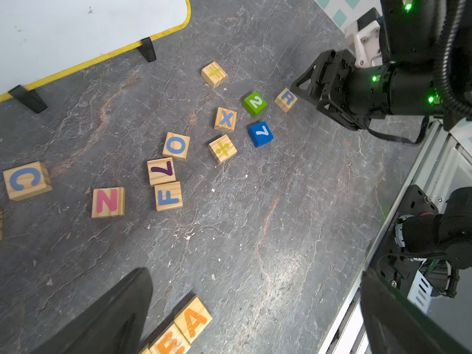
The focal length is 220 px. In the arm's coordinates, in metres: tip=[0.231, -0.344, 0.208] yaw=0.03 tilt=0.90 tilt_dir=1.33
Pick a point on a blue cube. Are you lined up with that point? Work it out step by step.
Blue cube: at (260, 134)
Where the gripper would land if lowered straight down: (202, 263)
Error right in the image ≈ 0.072 m
Error up in the image ≈ 0.172 m
Image right, in the arm's axes = (cos(yaw), sin(yaw)) = (cos(0.03), sin(0.03)) = (1.000, 0.030)
Image up, in the arm's axes = (-sin(yaw), cos(yaw)) = (-0.030, 1.000)
Move = error right × image right + error up × image up = 0.072 × (1.000, 0.030) + 0.172 × (-0.030, 1.000) = (0.067, 0.174) m
New position = tip + move = (0.231, -0.344) + (0.067, 0.174) = (0.298, -0.170) m
Distance to move = √(0.067² + 0.174²) = 0.186 m
Lined up (within 0.02 m)? 0.186 ≥ 0.02, so no
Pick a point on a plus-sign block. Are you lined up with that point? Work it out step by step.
Plus-sign block: at (213, 73)
Where the gripper would land if lowered straight down: (202, 263)
Error right in the image ≈ -0.008 m (as if seen from straight overhead; perspective puts the point's pixel right of the landing spot)
Error up in the image ≈ 0.258 m
Image right, in the arm's axes = (cos(yaw), sin(yaw)) = (cos(0.03), sin(0.03)) = (1.000, 0.030)
Image up, in the arm's axes = (-sin(yaw), cos(yaw)) = (-0.030, 1.000)
Move = error right × image right + error up × image up = -0.008 × (1.000, 0.030) + 0.258 × (-0.030, 1.000) = (-0.016, 0.258) m
New position = tip + move = (0.231, -0.344) + (-0.016, 0.258) = (0.215, -0.086) m
Distance to move = √((-0.016)² + 0.258²) = 0.258 m
Lined up (within 0.02 m)? 0.258 ≥ 0.02, so no
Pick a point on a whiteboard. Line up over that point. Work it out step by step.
Whiteboard: at (27, 25)
Where the gripper would land if lowered straight down: (202, 263)
Error right in the image ≈ -0.208 m
Error up in the image ≈ 0.217 m
Image right, in the arm's axes = (cos(yaw), sin(yaw)) = (cos(0.03), sin(0.03)) = (1.000, 0.030)
Image up, in the arm's axes = (-sin(yaw), cos(yaw)) = (-0.030, 1.000)
Move = error right × image right + error up × image up = -0.208 × (1.000, 0.030) + 0.217 × (-0.030, 1.000) = (-0.215, 0.211) m
New position = tip + move = (0.231, -0.344) + (-0.215, 0.211) = (0.016, -0.133) m
Distance to move = √((-0.215)² + 0.211²) = 0.301 m
Already lined up (within 0.02 m)? 0.301 ≥ 0.02, so no
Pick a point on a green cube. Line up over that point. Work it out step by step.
Green cube: at (254, 103)
Where the gripper would land if lowered straight down: (202, 263)
Error right in the image ≈ 0.061 m
Error up in the image ≈ 0.222 m
Image right, in the arm's axes = (cos(yaw), sin(yaw)) = (cos(0.03), sin(0.03)) = (1.000, 0.030)
Image up, in the arm's axes = (-sin(yaw), cos(yaw)) = (-0.030, 1.000)
Move = error right × image right + error up × image up = 0.061 × (1.000, 0.030) + 0.222 × (-0.030, 1.000) = (0.054, 0.224) m
New position = tip + move = (0.231, -0.344) + (0.054, 0.224) = (0.285, -0.120) m
Distance to move = √(0.054² + 0.224²) = 0.230 m
Already lined up (within 0.02 m)? 0.230 ≥ 0.02, so no
